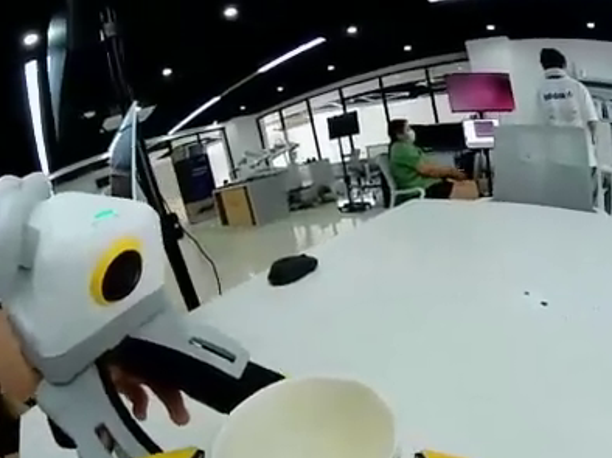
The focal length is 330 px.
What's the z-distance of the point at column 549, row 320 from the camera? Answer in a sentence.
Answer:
It's about 29.7 cm away.
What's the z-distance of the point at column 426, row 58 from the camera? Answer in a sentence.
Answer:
It's about 465.8 cm away.
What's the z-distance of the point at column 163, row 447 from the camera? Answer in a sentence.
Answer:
It's about 23.3 cm away.
